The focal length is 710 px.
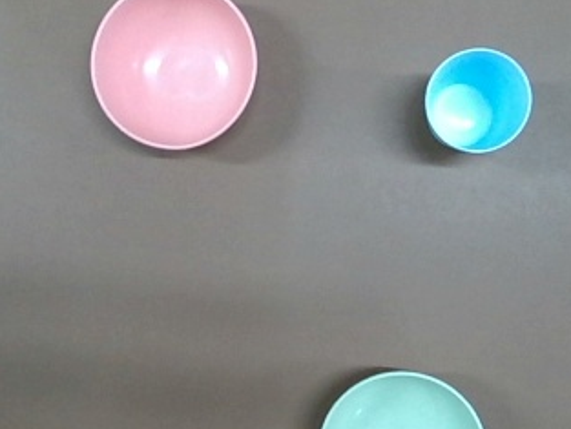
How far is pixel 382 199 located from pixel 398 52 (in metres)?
0.127

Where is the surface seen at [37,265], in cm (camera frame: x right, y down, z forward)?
(-22.5, 4.7, 64.0)

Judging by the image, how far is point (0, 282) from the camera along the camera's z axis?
0.643 meters

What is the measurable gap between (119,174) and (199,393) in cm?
20.8

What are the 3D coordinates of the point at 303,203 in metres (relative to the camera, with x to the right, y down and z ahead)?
(0.016, -0.009, 0.619)

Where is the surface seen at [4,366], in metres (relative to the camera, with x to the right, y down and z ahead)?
(-0.258, 0.139, 0.642)

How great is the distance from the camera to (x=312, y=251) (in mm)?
619

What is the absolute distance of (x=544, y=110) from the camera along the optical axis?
0.601 meters

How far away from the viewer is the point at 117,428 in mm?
633

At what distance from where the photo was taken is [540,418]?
0.601 metres

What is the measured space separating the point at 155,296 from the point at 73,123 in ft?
0.562

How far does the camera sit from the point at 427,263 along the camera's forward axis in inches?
24.02

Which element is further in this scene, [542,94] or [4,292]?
[4,292]

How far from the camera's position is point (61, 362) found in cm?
63.7

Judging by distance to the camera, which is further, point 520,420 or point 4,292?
point 4,292

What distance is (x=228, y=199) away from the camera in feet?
2.050

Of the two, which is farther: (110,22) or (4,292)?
(4,292)

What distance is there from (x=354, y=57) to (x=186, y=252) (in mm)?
224

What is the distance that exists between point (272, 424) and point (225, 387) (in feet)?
0.176

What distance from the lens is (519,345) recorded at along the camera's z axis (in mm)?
603

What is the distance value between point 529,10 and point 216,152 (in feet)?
0.961
